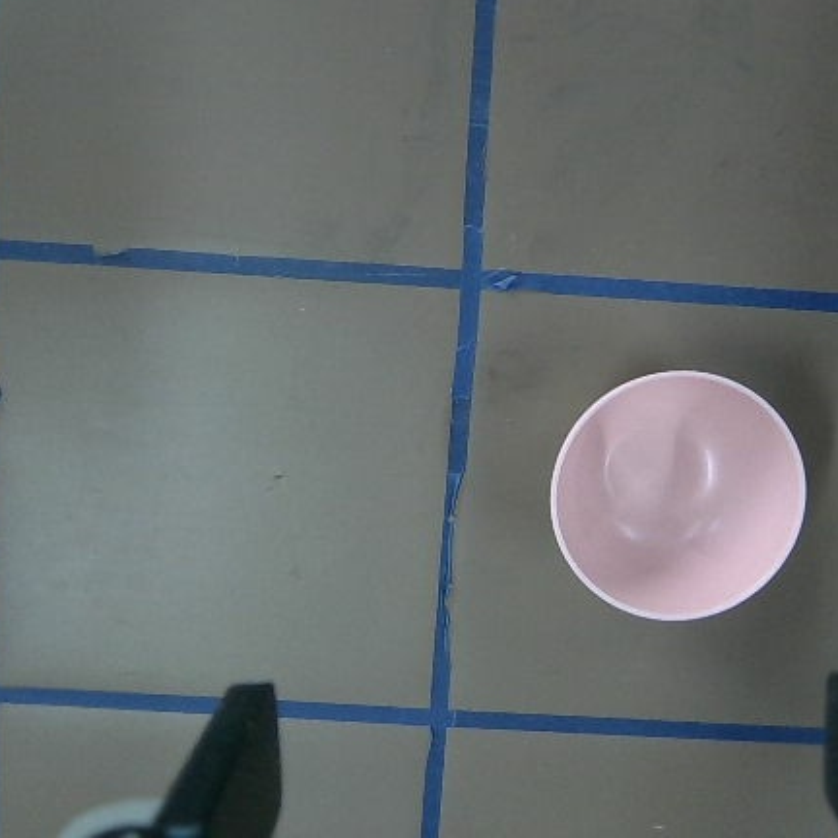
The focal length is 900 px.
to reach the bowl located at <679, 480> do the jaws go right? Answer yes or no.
Yes.
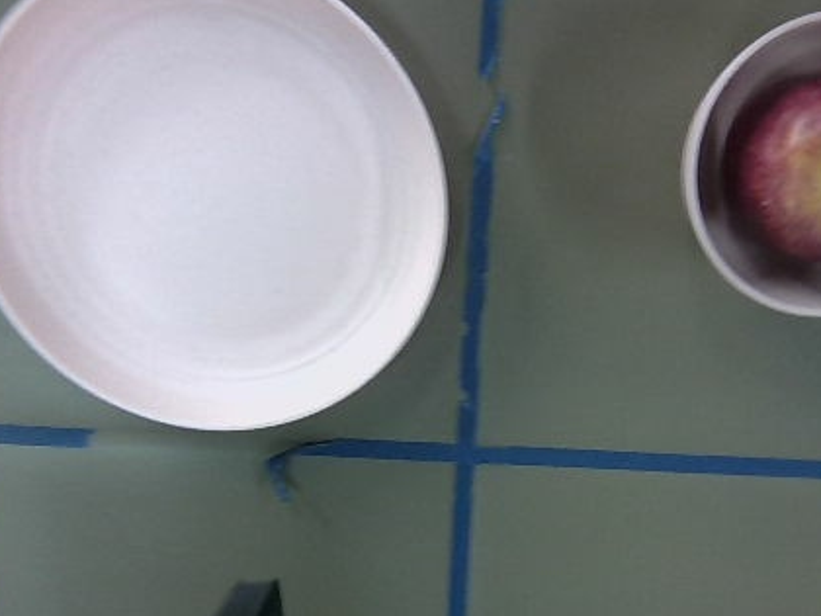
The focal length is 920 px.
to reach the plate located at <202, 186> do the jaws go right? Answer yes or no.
No.
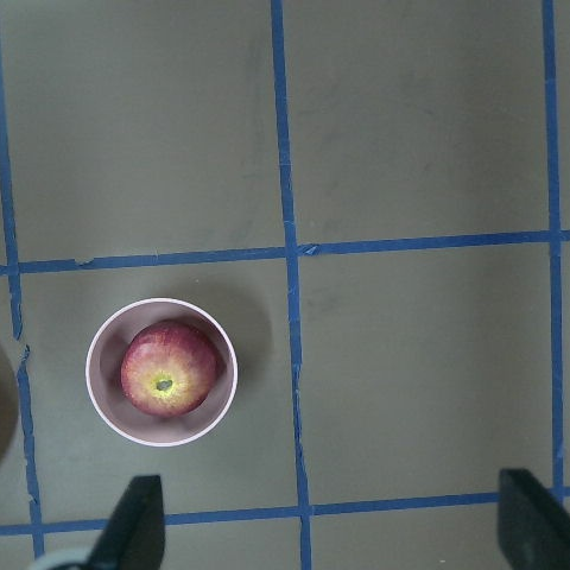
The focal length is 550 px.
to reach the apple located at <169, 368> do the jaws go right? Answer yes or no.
No.
